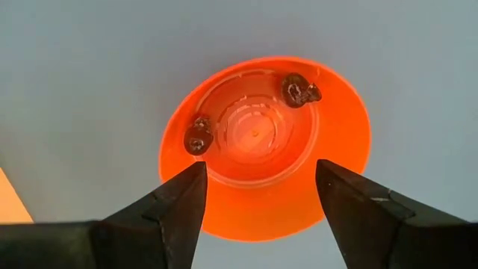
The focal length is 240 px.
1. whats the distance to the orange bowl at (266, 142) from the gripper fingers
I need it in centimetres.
Around 6.8 centimetres, I'd say.
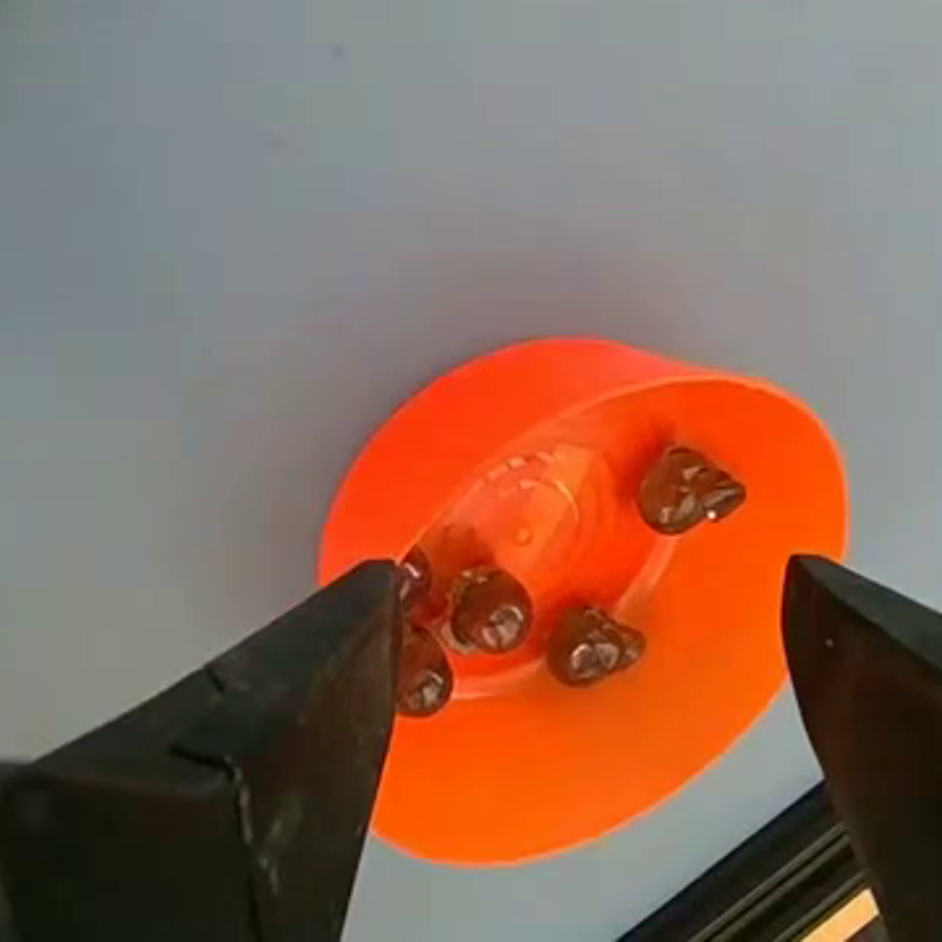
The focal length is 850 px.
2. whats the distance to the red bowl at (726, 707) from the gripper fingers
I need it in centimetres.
Around 11.2 centimetres, I'd say.
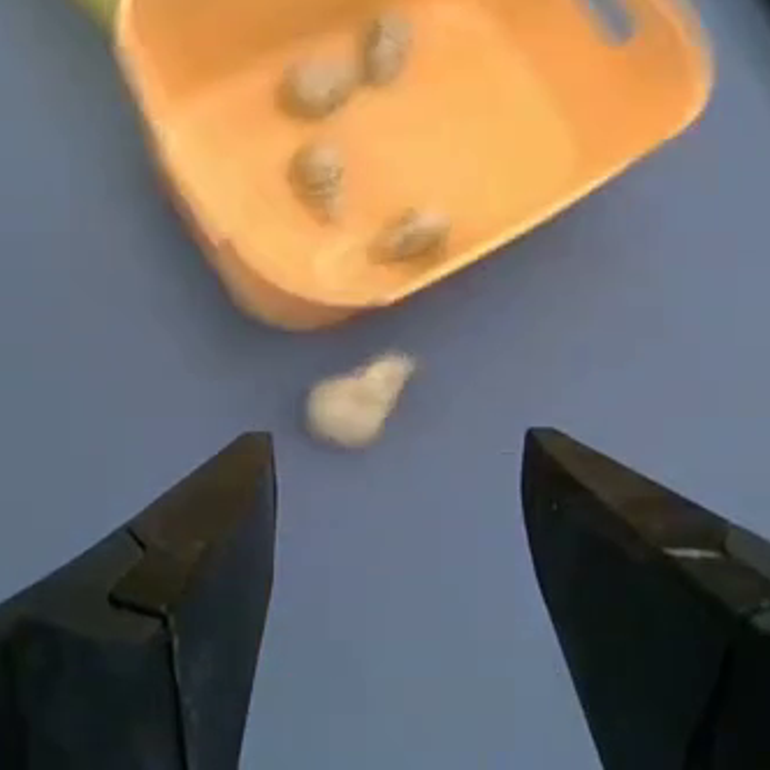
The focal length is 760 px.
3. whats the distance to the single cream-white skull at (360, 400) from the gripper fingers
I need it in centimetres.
Around 10.1 centimetres, I'd say.
